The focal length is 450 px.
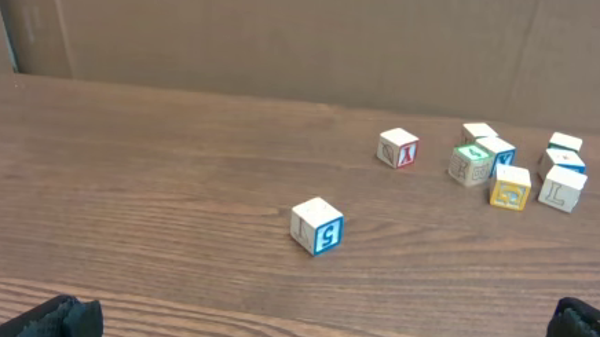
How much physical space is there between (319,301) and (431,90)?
15.42 inches

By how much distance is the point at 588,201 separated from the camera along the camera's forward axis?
435 mm

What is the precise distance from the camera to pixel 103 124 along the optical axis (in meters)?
0.546

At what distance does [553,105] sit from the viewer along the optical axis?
0.584 meters

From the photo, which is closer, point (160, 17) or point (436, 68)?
point (436, 68)

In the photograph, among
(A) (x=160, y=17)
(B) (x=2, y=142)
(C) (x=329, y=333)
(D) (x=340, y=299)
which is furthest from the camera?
(A) (x=160, y=17)

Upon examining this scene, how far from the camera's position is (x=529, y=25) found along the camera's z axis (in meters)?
0.540

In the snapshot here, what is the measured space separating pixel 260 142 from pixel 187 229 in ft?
0.558

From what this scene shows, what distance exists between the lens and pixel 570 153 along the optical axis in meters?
0.460

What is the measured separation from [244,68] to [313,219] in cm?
36.7

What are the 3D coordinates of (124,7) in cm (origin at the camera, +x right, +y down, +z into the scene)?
(-25.4, -23.3, 64.7)

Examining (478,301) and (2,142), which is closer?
(478,301)

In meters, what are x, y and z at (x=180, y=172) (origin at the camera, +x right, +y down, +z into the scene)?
(-0.121, 0.004, 0.457)

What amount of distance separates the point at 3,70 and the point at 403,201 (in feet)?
2.225

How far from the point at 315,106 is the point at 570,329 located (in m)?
0.543

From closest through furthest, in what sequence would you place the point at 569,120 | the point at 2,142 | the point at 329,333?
the point at 329,333, the point at 2,142, the point at 569,120

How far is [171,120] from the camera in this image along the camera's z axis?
564 millimetres

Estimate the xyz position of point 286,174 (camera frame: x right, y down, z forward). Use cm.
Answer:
(-1.3, 0.6, 46.2)

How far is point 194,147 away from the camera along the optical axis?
19.76 inches

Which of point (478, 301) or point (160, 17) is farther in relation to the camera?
point (160, 17)

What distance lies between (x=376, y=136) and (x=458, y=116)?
15.5 centimetres

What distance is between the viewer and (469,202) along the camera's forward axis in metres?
0.428

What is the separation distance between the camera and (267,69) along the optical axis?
64.6 cm
